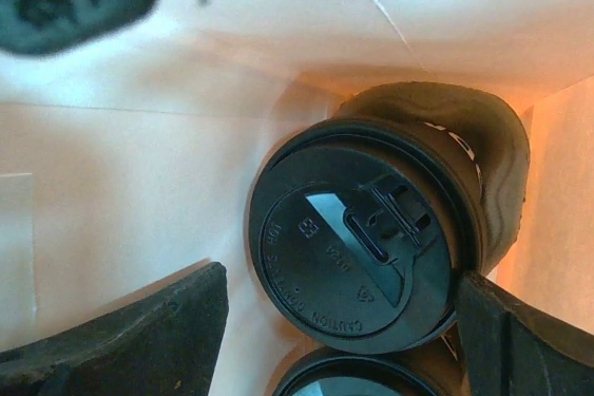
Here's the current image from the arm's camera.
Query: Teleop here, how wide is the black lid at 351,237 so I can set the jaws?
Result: Roughly 6.1 cm
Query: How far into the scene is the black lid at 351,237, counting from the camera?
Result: Roughly 12.9 cm
